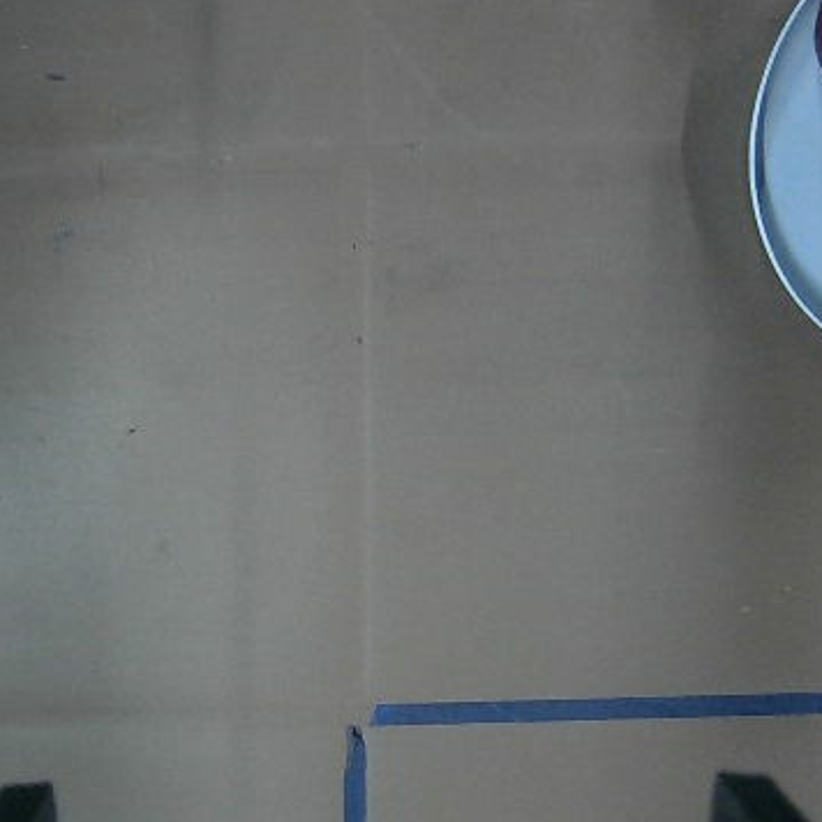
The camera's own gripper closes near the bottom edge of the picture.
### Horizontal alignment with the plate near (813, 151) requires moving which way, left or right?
My answer: right.

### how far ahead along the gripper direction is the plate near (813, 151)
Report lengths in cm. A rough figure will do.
Around 27 centimetres to go.

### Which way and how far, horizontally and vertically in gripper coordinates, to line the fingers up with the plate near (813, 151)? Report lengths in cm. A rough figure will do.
It's 19 centimetres right and 14 centimetres up.

